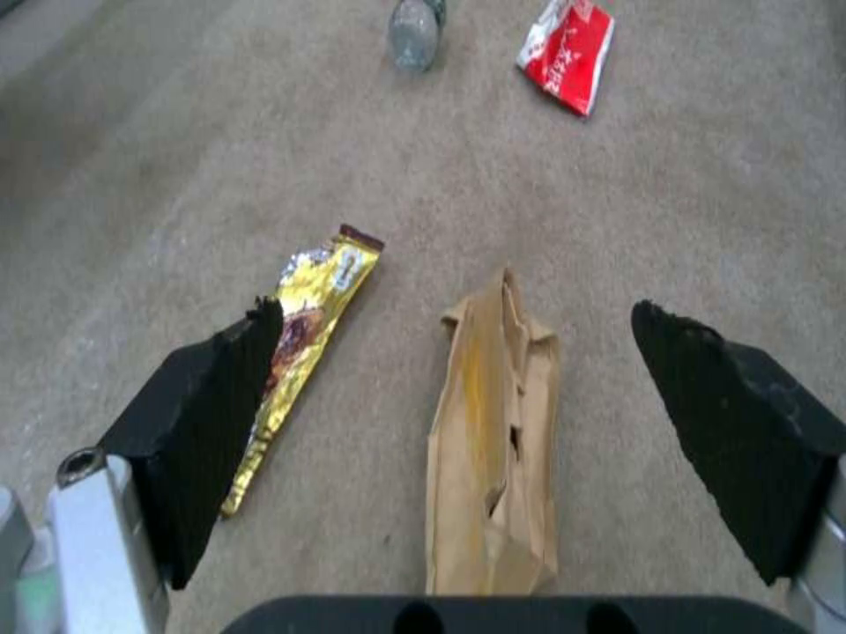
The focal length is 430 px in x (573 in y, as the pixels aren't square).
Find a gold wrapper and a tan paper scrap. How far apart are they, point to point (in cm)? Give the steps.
Gold wrapper: pixel (308, 325), depth ≈ 35.9 cm
Tan paper scrap: pixel (493, 458), depth ≈ 25.9 cm
Difference across the image ≈ 15.0 cm
Depth difference = 35.9 - 25.9 = 10.0 cm
Total distance = √(difference across the image² + depth difference²) = √(15.0² + 10.0²) = 18.0 cm
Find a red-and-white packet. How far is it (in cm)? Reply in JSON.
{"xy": [567, 53], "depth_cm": 50.5}
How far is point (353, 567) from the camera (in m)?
0.285
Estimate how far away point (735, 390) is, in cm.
8.7
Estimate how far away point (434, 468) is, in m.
0.281
